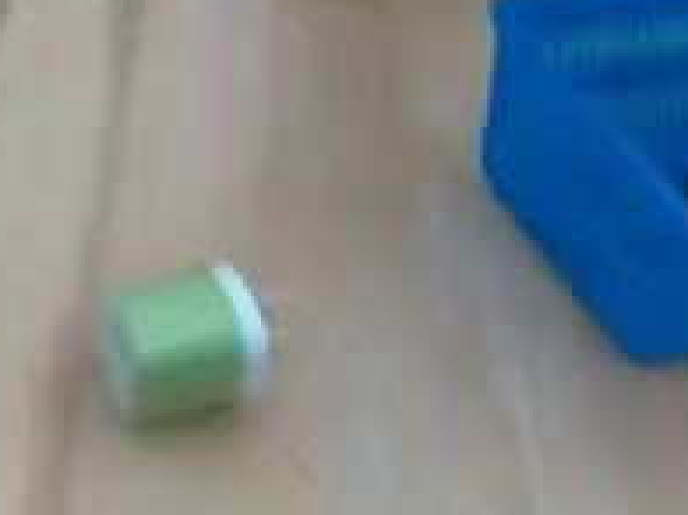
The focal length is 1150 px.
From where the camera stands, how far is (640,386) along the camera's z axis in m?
0.339

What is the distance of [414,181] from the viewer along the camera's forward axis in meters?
0.384

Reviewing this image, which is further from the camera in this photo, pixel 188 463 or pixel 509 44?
pixel 509 44

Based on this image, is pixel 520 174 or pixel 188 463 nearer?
pixel 188 463

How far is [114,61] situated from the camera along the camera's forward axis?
39.3 centimetres

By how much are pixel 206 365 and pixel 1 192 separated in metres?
0.103

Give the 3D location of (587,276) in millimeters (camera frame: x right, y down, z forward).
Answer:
(67, 7, 344)

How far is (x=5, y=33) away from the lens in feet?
1.280

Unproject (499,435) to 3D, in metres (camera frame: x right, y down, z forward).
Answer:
(0.040, 0.048, 0.311)

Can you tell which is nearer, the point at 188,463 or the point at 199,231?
the point at 188,463

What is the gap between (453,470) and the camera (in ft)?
0.977

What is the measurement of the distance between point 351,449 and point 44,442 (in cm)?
7.8

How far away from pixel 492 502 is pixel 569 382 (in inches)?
2.11

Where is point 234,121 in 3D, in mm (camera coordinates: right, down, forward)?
(-38, -44, 384)

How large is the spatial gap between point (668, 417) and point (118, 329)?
0.157m

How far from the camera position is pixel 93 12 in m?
0.411

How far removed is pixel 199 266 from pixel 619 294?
0.381ft

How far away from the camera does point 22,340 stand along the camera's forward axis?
11.46 inches

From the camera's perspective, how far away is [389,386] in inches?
12.35

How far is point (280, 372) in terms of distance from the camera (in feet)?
1.006

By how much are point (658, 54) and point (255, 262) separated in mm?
156
